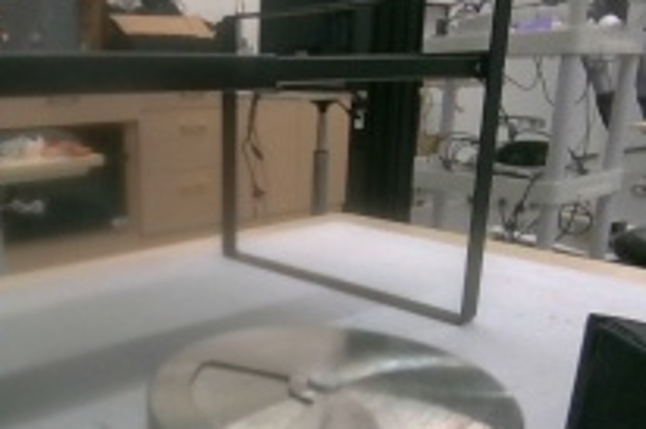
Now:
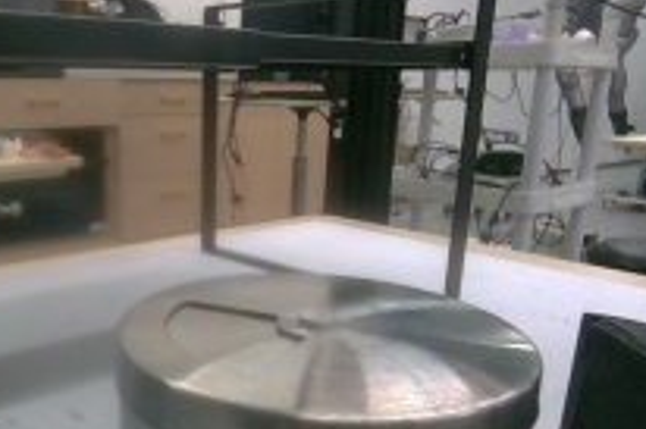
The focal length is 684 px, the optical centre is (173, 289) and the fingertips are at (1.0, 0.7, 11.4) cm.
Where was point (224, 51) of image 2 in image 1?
[240, 75]
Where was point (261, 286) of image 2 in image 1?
[276, 344]
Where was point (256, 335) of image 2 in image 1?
[269, 396]
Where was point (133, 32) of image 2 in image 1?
[152, 65]
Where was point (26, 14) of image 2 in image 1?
[51, 54]
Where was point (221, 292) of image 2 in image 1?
[238, 350]
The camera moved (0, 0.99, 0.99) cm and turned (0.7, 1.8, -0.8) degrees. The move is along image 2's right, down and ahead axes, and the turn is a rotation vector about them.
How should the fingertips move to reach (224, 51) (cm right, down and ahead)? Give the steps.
In image 1: (240, 75)
Lens distortion: small
Corrected for the turn = (240, 75) rotated by (-0.7, -1.8, 0.8) degrees = (221, 85)
Shift in y = 85 - 51 = 34 px
Pixels from centre = 85 - 289 = -204 px
Depth = (focal length * move down - pixels from centre * move ahead) / shift = (684 * 0.99 - (-204) * 0.99) / 34 = (677.16 - (-201.96)) / 34 = 879.12 / 34 = 25.9 cm
Right of the camera = (x - centre x) * depth / focal length = (224 - 173) * 25.9 / 684 = 1.9 cm
Down from the camera = (y - centre y) * depth / focal length = (51 - 289) * 25.9 / 684 = -9.0 cm
From the fingertips = (right, down, depth) - fingertips = (1.9, -9.0, 25.9) - (1.0, 0.7, 11.4) = (0.9, -9.7, 14.5) cm
Would the fingertips close on that exact spot? no
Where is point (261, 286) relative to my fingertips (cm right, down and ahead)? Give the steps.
In image 1: (276, 344)
Lens distortion: small
Corrected for the turn = (276, 344) rotated by (-0.7, -1.8, 0.8) degrees = (253, 353)
Shift in y = 353 - 286 = 67 px
Pixels from centre = 353 - 289 = 64 px
Depth = (focal length * move down - pixels from centre * move ahead) / shift = (684 * 0.99 - 64 * 0.99) / 67 = (677.16 - 63.36) / 67 = 613.8 / 67 = 9.2 cm
Right of the camera = (x - centre x) * depth / focal length = (261 - 173) * 9.2 / 684 = 1.2 cm
Down from the camera = (y - centre y) * depth / focal length = (286 - 289) * 9.2 / 684 = 0.0 cm
From the fingertips = (right, down, depth) - fingertips = (1.2, 0.0, 9.2) - (1.0, 0.7, 11.4) = (0.2, -0.7, -2.2) cm
Would the fingertips close on that exact spot? maybe
